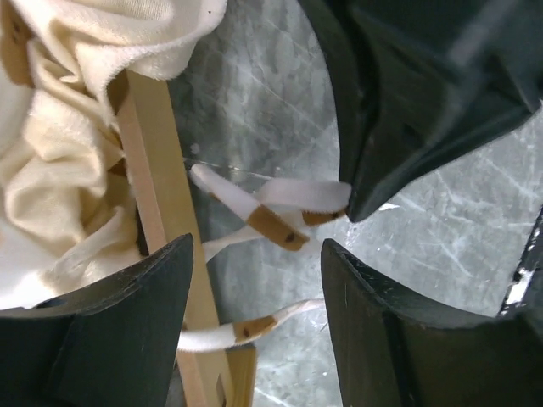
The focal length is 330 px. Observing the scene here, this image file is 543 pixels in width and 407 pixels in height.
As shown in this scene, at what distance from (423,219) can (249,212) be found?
153mm

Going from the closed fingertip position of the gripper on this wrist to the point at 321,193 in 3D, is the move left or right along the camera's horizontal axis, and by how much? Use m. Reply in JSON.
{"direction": "right", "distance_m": 0.026}

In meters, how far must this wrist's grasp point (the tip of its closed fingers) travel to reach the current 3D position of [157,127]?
0.073

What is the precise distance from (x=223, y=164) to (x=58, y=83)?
125mm

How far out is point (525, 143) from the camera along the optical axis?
0.230 m

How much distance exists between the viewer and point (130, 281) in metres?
0.092

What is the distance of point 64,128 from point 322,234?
177mm

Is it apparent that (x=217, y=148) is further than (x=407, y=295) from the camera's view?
Yes

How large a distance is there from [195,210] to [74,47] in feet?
0.470

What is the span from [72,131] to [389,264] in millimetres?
222

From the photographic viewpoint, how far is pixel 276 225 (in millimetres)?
154

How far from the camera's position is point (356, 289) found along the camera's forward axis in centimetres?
8.9

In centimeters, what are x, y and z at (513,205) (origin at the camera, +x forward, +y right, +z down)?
(23.9, 17.7, 0.0)

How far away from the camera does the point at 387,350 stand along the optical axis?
0.066m

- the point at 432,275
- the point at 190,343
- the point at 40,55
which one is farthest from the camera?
the point at 432,275

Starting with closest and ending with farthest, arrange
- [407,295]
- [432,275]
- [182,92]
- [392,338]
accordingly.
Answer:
[392,338], [407,295], [182,92], [432,275]

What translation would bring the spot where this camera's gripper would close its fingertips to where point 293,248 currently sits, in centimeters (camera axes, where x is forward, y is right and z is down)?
(1.4, 1.7, 0.3)

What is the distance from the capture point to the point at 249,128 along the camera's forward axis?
0.235m

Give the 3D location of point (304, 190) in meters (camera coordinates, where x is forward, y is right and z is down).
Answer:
(0.135, 0.014, -0.006)

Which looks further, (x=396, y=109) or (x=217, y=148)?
(x=217, y=148)

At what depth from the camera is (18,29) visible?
12.4cm

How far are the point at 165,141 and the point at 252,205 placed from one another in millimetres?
55

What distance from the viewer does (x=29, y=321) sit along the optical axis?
1.93 inches

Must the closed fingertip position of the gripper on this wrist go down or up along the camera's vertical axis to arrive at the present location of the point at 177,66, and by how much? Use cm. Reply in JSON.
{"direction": "up", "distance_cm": 7.3}

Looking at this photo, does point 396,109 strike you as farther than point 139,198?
No

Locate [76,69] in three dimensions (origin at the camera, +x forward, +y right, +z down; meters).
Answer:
(0.127, -0.075, -0.053)

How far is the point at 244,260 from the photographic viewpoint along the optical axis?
0.839ft
